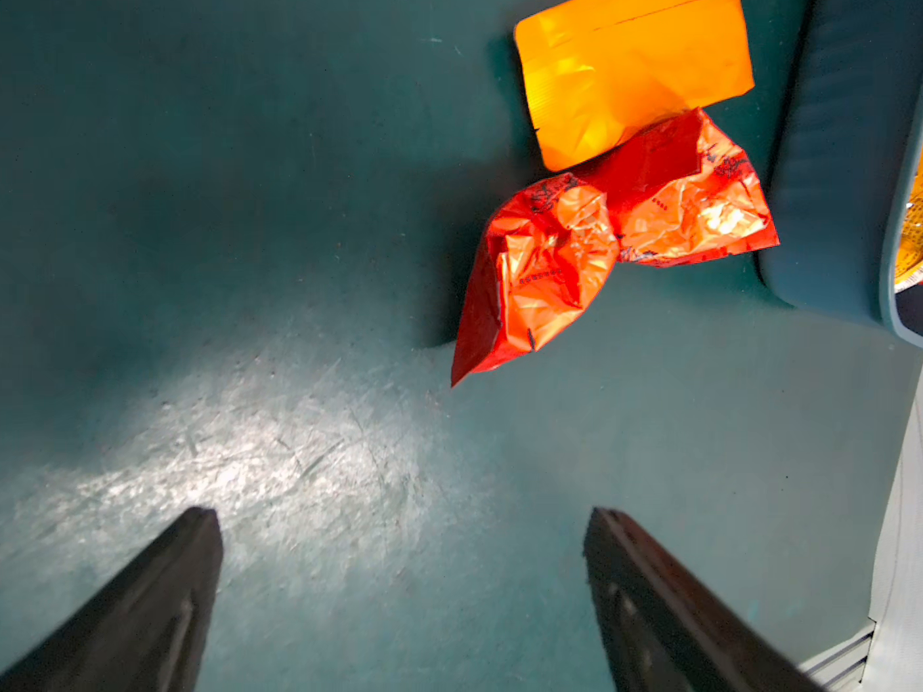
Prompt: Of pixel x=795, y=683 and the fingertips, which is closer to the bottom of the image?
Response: pixel x=795, y=683

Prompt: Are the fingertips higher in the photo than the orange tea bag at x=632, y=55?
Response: no

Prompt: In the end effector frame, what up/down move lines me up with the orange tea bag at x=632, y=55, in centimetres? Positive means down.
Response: -8.7

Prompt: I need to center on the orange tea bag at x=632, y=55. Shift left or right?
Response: right

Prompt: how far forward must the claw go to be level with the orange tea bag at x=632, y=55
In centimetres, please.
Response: 13.3

